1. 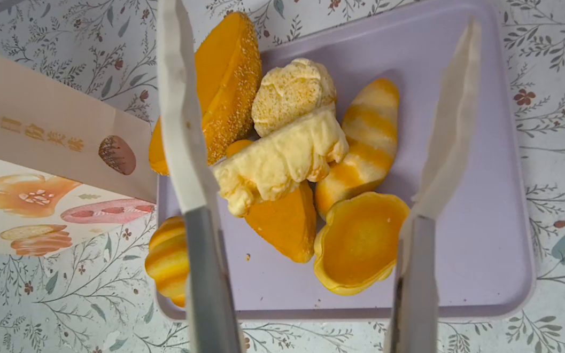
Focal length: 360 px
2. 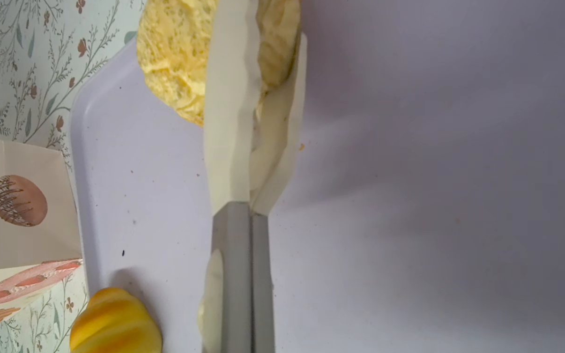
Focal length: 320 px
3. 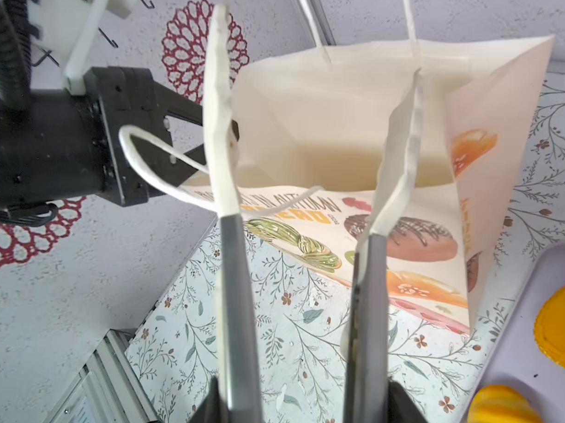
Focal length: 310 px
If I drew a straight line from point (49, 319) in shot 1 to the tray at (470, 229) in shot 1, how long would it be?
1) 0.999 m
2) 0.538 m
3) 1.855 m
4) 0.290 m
2)
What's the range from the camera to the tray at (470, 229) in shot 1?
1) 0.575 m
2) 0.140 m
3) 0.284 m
3)
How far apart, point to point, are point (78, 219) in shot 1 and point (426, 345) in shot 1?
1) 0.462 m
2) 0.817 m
1)
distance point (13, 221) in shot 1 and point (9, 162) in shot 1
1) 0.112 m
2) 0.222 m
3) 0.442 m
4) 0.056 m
1)
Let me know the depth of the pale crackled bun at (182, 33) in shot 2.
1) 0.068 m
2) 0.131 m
2)
